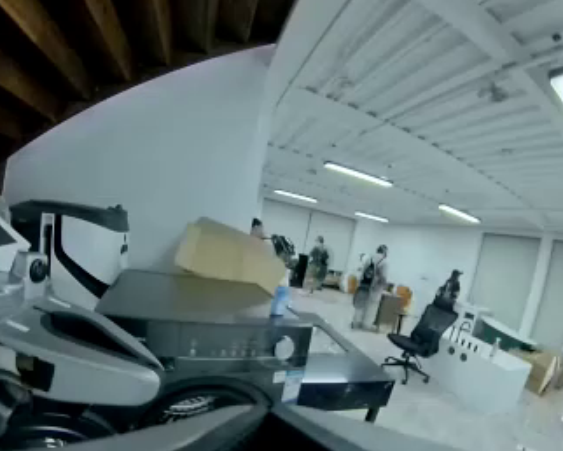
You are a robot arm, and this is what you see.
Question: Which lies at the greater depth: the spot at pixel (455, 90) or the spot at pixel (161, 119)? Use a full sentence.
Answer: Of the spot at pixel (455, 90) and the spot at pixel (161, 119), the one sitting further away is the spot at pixel (455, 90).

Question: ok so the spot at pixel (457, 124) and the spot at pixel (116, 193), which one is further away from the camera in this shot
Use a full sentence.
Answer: In this photo, of the spot at pixel (457, 124) and the spot at pixel (116, 193), the more distant one is the spot at pixel (457, 124).

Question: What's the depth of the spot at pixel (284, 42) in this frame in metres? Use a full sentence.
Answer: The camera depth at the spot at pixel (284, 42) is 1.71 m.

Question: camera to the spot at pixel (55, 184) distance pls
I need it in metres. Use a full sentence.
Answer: The distance from the camera to the spot at pixel (55, 184) is 1.44 m.

